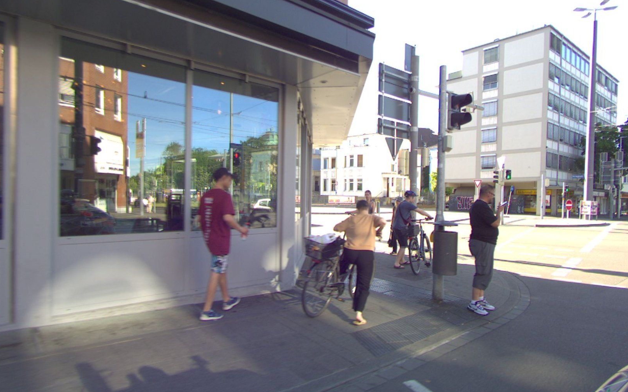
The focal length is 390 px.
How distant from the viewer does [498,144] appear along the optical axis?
45935 mm

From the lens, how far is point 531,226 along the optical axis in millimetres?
20600

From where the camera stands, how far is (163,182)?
19507 millimetres

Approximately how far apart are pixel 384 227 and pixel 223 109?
9.41ft

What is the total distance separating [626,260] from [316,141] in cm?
881

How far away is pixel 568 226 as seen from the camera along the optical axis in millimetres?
21077

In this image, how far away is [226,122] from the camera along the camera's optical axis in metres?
11.8

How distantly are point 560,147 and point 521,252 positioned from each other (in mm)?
39321

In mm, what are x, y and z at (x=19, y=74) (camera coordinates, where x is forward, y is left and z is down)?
(3695, 2915, -1161)

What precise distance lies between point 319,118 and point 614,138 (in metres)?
48.9

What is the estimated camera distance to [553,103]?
4258 centimetres

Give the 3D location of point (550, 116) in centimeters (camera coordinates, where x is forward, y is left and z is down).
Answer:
(4225, -2489, -803)

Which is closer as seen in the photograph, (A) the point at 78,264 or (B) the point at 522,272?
(A) the point at 78,264

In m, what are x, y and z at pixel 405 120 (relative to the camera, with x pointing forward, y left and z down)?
(13.21, -3.06, -2.44)

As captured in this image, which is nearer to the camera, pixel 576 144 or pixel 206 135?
pixel 206 135

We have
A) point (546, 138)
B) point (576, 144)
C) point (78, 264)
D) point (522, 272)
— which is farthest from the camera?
point (576, 144)

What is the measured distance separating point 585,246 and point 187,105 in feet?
44.3

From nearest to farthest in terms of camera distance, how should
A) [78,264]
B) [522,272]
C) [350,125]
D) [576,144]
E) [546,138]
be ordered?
[78,264]
[522,272]
[350,125]
[546,138]
[576,144]

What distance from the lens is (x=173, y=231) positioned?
4822mm

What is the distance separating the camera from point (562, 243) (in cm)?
1380

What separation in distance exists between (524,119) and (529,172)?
5670 millimetres

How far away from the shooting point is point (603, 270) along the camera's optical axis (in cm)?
885

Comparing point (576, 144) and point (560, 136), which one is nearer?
point (560, 136)
